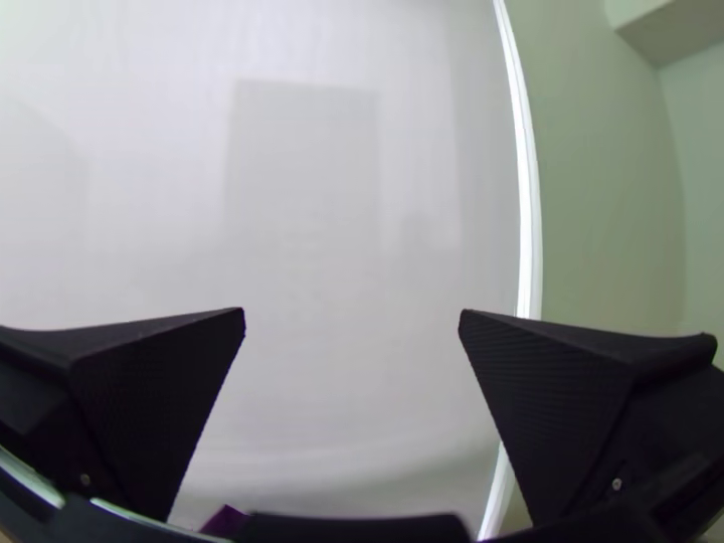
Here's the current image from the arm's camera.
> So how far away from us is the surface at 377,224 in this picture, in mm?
487 mm.
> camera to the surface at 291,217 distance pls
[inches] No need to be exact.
18 in.
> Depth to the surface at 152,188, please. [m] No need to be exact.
0.39 m.
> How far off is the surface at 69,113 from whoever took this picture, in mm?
336 mm.
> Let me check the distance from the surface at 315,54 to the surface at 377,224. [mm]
279 mm.
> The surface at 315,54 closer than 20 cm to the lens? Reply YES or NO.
NO.
